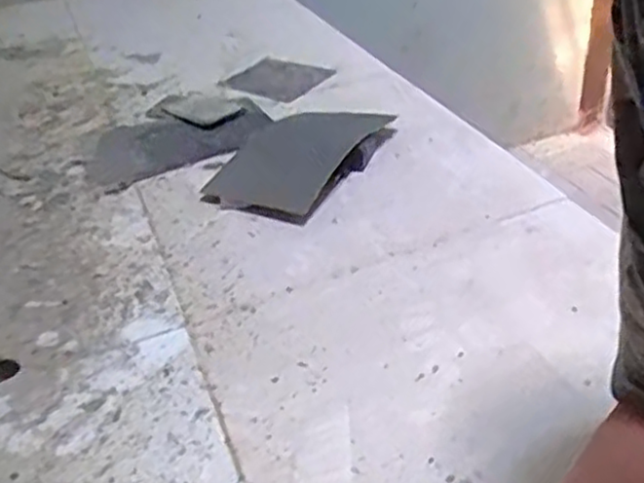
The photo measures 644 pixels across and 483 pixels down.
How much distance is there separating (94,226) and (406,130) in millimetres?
386

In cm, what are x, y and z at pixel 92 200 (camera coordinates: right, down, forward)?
(-26.5, -4.8, 81.6)

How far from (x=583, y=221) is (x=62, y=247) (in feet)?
1.722

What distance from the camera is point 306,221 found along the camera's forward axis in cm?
72.6

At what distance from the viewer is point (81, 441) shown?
525mm

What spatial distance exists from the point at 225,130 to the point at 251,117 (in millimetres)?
49

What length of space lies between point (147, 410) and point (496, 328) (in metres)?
0.287

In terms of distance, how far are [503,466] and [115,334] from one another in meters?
0.345

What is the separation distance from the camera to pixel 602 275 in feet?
1.999

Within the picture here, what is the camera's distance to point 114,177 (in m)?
0.853

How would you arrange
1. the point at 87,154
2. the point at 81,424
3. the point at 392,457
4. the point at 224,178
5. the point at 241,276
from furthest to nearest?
1. the point at 87,154
2. the point at 224,178
3. the point at 241,276
4. the point at 81,424
5. the point at 392,457

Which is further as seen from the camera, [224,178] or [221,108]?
[221,108]

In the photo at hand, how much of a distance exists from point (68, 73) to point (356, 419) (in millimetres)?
871

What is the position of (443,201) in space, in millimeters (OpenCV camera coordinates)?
(129, -43, 740)

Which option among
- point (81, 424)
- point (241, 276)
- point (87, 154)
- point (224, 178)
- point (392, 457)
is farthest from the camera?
point (87, 154)

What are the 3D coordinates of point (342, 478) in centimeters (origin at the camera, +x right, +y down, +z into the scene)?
(1.4, 16.1, 47.7)

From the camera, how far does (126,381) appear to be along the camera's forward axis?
0.569 metres

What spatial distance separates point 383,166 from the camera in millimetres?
814

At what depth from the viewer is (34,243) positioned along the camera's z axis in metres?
0.742

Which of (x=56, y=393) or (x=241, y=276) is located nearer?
(x=56, y=393)

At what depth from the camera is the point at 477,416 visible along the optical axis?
0.512 meters

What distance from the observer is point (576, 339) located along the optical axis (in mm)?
561
